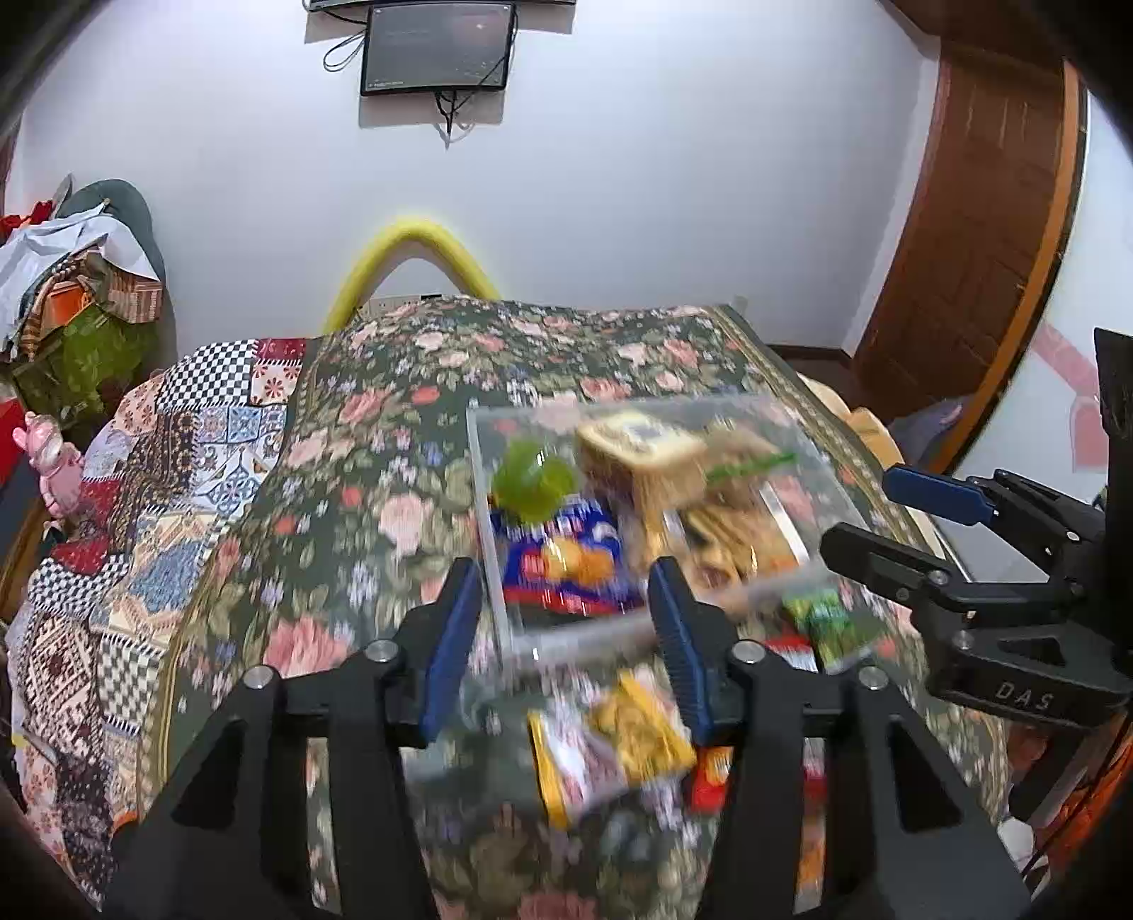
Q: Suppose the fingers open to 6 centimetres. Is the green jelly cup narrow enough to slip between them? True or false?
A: True.
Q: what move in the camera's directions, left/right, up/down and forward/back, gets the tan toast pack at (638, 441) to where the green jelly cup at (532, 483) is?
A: 6.4 centimetres to the left, 2.5 centimetres down, 1.0 centimetres back.
